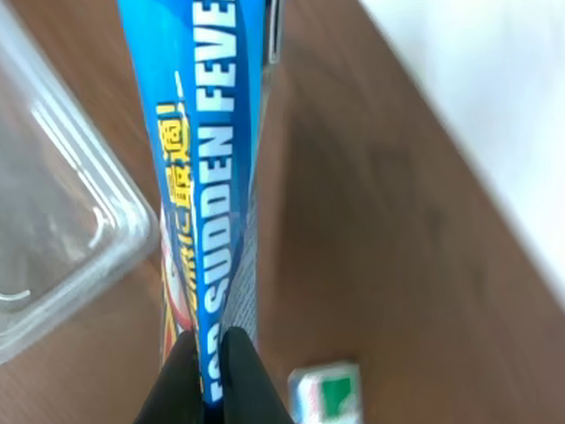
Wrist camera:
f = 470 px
From the spot at (228,379), how far is the spot at (205,19)? I need it in inches. Leave out the unit.
Answer: 2.2
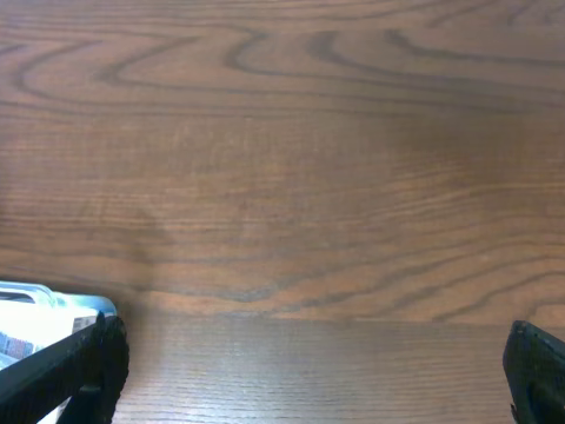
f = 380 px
From the spot at (15,192), how far is the spot at (183,331)? I need it in inches. Leave out the unit.
Answer: 9.0
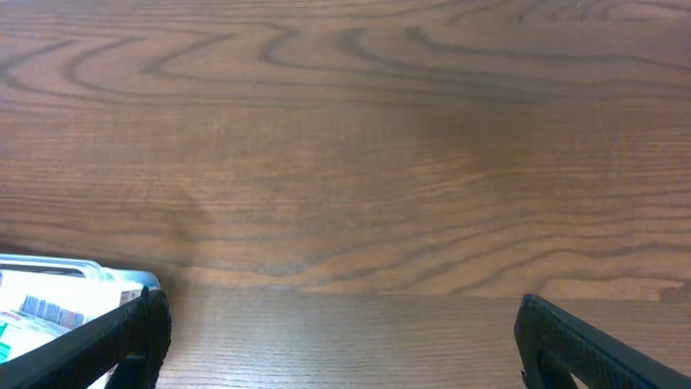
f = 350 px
From the spot at (293,137), how far is the spot at (259,292)? I need it in inches. Leave out the unit.
Answer: 6.3
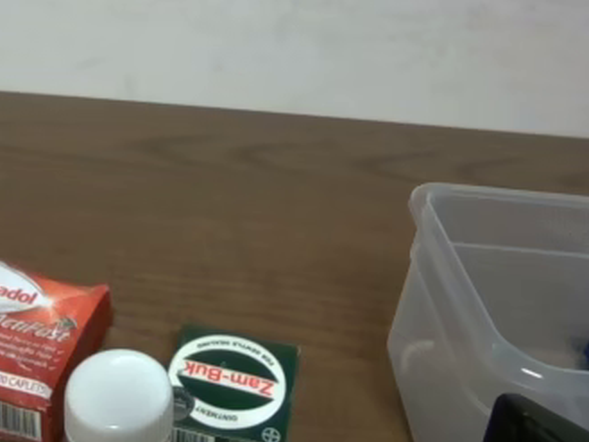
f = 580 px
From the spot at (239,25), how far is the spot at (446,192)? I need it in inches. Leave out the unit.
Answer: 13.1
